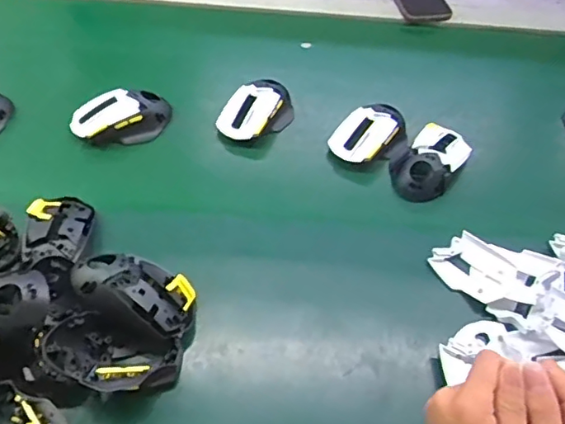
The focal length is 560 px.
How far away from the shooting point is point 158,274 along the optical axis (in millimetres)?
525

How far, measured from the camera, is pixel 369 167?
68.3 centimetres

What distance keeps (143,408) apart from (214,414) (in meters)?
0.062

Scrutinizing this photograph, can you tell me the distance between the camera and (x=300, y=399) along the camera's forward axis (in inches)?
20.36

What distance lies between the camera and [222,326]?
54.7 centimetres

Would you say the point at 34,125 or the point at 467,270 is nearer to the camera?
the point at 467,270

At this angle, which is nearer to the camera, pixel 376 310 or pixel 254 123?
pixel 376 310

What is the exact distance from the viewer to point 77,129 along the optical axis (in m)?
0.662

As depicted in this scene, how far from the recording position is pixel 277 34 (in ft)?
2.664

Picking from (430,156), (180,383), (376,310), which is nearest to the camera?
(180,383)

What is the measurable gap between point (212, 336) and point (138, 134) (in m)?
0.269

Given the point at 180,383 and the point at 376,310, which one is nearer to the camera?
the point at 180,383

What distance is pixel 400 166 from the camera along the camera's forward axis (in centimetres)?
65.5

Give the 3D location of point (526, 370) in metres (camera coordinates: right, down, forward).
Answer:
(0.171, 0.111, 0.393)

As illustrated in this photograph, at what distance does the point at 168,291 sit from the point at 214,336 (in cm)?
6.5

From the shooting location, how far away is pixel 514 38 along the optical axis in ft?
2.683

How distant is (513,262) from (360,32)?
16.58 inches

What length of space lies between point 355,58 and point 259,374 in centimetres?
48.1

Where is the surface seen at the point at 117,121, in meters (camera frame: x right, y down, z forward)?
(-0.193, -0.106, 0.656)

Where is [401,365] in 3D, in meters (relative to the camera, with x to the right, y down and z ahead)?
(0.113, 0.147, 0.536)

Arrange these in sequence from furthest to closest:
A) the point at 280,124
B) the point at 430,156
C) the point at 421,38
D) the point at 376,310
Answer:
the point at 421,38 → the point at 280,124 → the point at 430,156 → the point at 376,310

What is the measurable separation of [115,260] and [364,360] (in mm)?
254

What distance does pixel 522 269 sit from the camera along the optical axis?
22.50 inches
